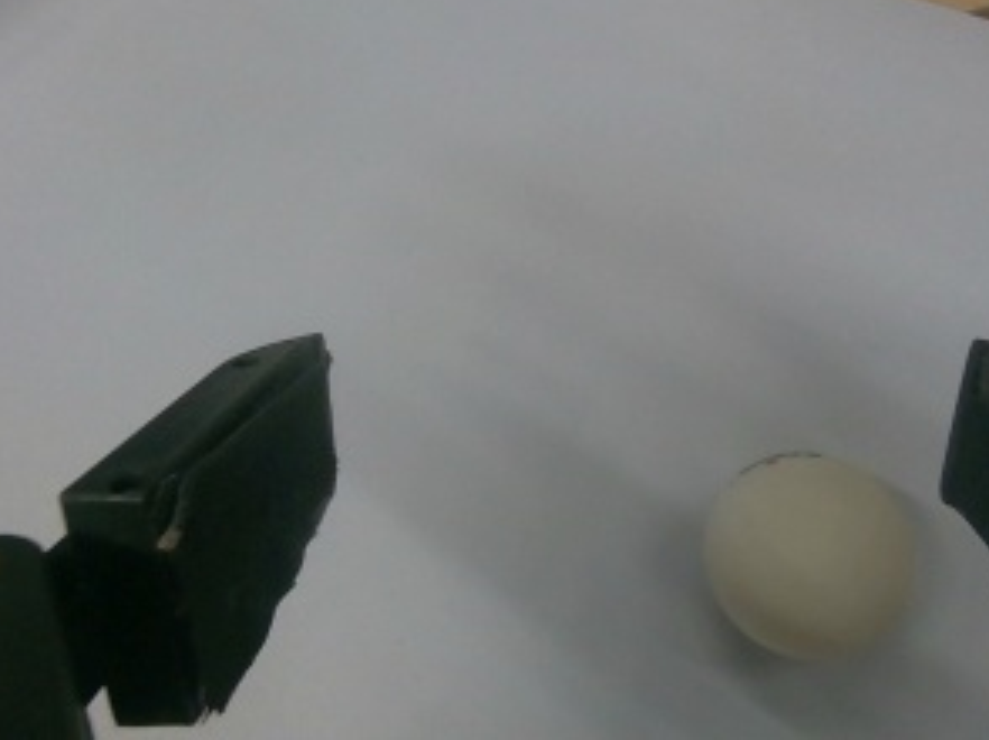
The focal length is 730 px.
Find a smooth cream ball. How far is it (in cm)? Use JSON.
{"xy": [809, 546], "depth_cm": 13.3}
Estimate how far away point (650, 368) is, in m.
0.193
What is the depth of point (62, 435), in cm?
20.5
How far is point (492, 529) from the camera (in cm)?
17.8
